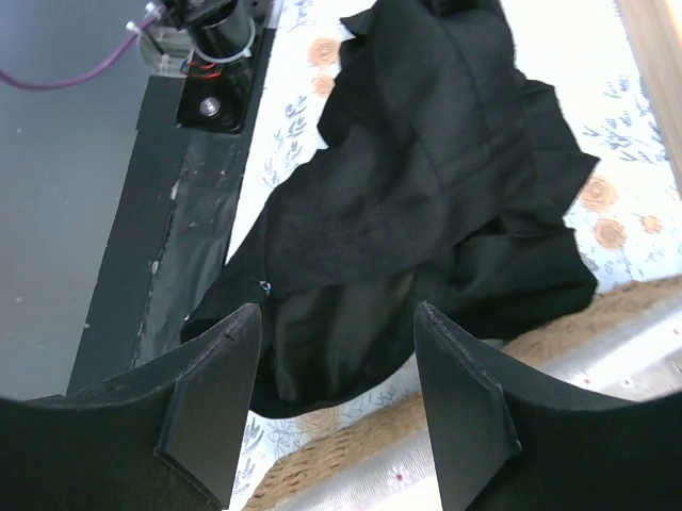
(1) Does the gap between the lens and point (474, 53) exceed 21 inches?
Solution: Nope.
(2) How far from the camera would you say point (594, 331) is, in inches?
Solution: Around 10.5 inches.
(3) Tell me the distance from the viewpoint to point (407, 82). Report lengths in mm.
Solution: Around 241 millimetres.
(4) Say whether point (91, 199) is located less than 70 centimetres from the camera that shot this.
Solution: Yep.
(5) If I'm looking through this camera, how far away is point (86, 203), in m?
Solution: Around 0.420 metres.
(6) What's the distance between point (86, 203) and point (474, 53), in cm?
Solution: Around 38.6 centimetres.
